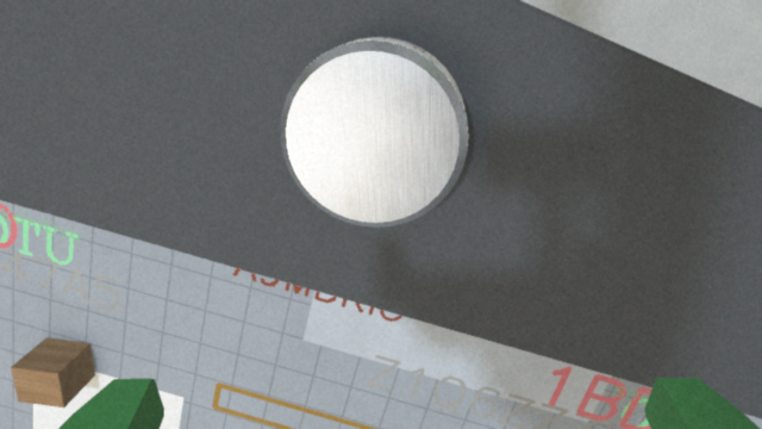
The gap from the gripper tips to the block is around two hundred ninety-eight millimetres.
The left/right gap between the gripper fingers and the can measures seven millimetres left.
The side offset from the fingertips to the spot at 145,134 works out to one hundred thirty millimetres left.
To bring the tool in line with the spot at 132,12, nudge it left.
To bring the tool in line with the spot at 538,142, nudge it right.
